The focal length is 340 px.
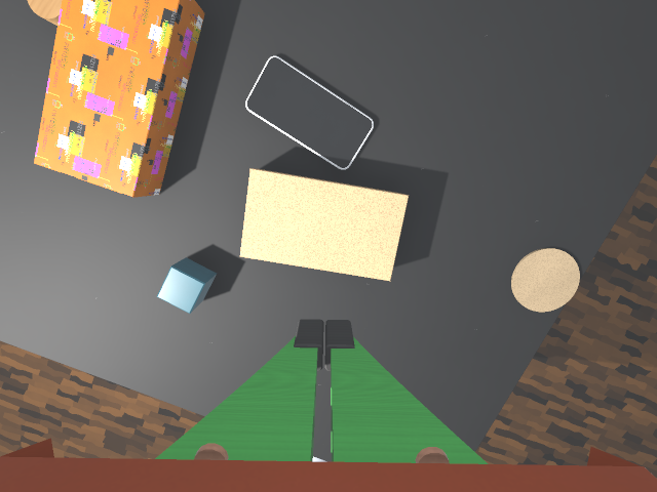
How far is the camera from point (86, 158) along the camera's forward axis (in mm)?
366

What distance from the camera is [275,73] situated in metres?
0.397

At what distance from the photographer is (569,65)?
401 millimetres

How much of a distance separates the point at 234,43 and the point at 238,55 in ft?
0.045

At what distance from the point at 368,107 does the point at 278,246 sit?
0.651ft

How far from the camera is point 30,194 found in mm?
434

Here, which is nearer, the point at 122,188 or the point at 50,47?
the point at 122,188

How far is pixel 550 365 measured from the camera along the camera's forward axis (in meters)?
1.326

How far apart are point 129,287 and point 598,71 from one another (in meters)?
0.642

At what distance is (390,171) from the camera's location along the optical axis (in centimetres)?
42.7

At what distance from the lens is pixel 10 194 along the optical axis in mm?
435

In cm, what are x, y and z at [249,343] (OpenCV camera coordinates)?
(-10.9, 13.6, 47.6)

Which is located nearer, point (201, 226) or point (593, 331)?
point (201, 226)

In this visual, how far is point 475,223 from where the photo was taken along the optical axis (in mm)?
440

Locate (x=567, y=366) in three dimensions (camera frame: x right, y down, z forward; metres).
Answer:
(0.924, 0.467, 1.326)

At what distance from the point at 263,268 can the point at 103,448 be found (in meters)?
1.509

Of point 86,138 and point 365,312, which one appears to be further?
point 365,312
